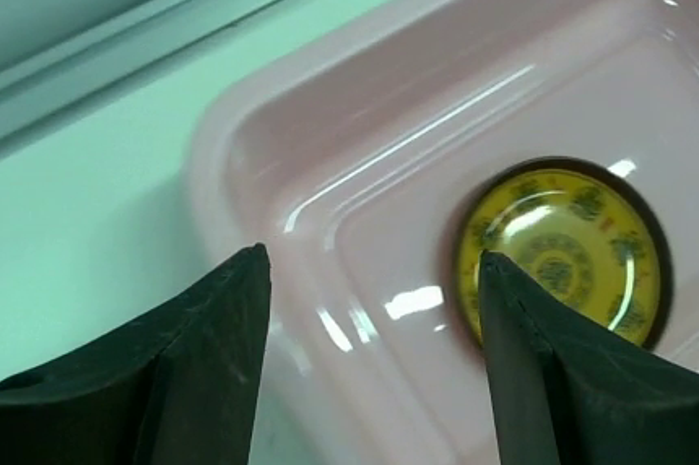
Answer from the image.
Input: How far left or right of the fingertips is the dark yellow-rimmed plate @ (568, 218)? Round it.
Output: Roughly 12 cm right for the dark yellow-rimmed plate @ (568, 218).
Input: Please report the distance between the lens and the dark yellow-rimmed plate @ (568, 218). Round it.
Output: Roughly 42 cm from the viewpoint.
